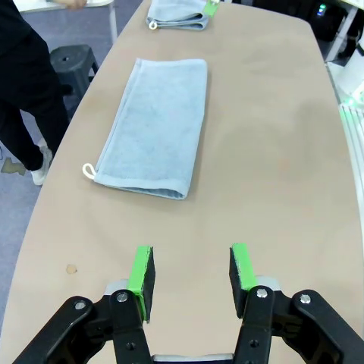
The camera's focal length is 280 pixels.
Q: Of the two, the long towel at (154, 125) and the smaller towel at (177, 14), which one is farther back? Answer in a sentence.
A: Depth comparison of the long towel at (154, 125) and the smaller towel at (177, 14): the farther is the smaller towel.
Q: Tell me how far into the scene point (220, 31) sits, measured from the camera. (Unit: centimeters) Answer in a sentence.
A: The distance between the lens and point (220, 31) is 72 centimeters.
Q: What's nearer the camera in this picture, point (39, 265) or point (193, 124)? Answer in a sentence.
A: Checking point (39, 265) against point (193, 124), the one with less depth is point (39, 265).
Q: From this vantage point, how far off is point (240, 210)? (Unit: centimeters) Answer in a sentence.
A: Point (240, 210) is at a depth of 45 centimeters.
